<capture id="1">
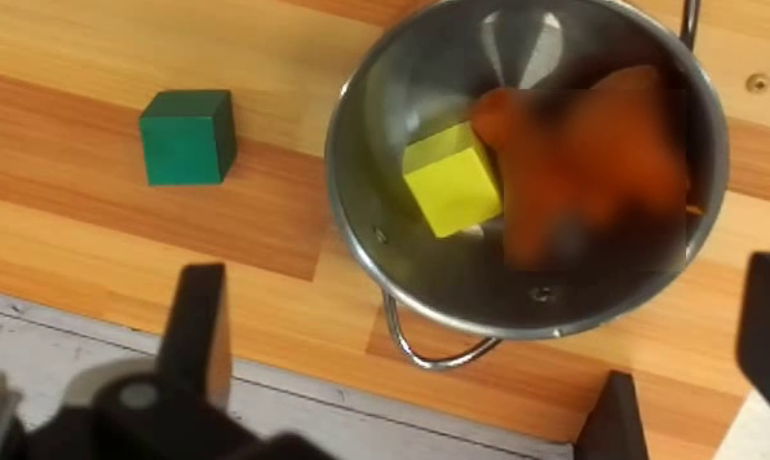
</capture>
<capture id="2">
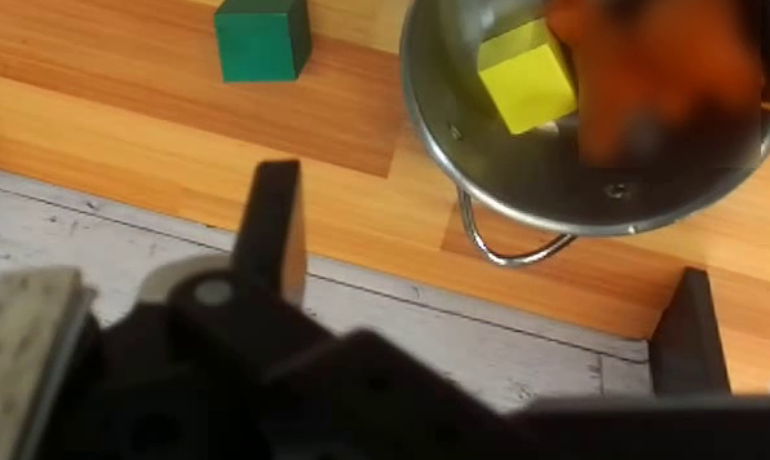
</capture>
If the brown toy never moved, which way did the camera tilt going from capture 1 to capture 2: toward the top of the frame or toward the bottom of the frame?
toward the bottom of the frame
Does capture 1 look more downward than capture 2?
no
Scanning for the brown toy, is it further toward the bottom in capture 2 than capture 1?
no
